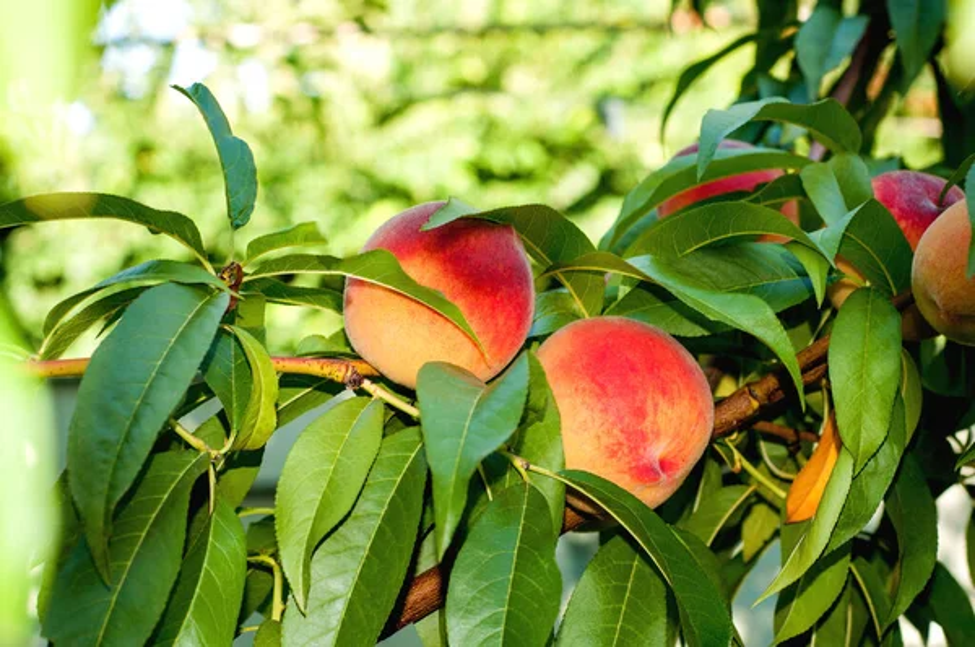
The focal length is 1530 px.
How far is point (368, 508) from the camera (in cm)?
56.6
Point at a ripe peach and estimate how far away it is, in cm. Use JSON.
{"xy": [462, 280], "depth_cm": 59.0}
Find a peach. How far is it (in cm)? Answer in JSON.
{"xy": [629, 403], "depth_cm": 58.8}
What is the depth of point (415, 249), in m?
0.595
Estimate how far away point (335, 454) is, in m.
0.568
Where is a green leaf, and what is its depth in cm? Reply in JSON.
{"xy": [134, 397], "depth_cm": 49.4}
